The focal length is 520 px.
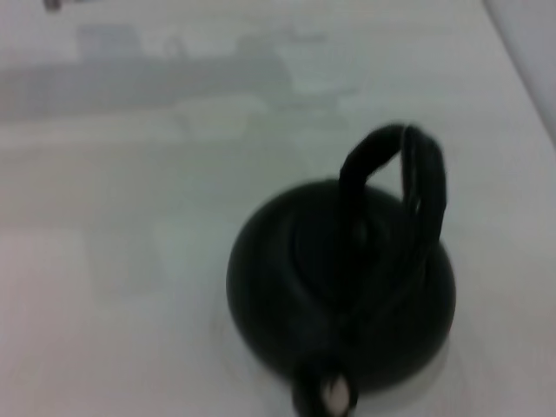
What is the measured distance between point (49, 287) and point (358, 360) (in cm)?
18.0

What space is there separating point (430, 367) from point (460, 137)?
19.2 centimetres

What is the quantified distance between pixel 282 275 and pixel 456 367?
5.61 inches

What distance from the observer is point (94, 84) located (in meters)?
0.383

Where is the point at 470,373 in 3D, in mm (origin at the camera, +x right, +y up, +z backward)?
(114, -100, -325)

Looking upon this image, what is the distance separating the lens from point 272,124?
39.5 cm

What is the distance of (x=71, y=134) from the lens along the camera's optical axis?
1.174ft

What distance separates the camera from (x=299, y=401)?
8.99 inches

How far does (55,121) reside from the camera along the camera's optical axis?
0.361 meters

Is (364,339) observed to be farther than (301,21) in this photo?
No

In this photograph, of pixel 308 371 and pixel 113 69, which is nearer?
pixel 308 371

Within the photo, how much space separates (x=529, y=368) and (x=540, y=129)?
212 millimetres

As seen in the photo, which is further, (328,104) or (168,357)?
(328,104)

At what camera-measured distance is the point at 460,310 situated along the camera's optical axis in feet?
1.129

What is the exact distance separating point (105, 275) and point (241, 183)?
108 mm

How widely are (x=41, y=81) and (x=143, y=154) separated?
9.4 cm

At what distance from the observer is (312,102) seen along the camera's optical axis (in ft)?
1.359

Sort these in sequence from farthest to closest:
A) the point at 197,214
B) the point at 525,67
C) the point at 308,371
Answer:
the point at 525,67 > the point at 197,214 > the point at 308,371

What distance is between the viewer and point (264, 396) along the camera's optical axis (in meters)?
0.294

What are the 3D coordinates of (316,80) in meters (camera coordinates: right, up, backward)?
(0.027, 0.105, -0.429)

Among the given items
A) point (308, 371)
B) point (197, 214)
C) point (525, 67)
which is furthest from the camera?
point (525, 67)

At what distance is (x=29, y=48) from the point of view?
15.35 inches

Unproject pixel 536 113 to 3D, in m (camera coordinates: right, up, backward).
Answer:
(0.217, 0.083, -0.457)
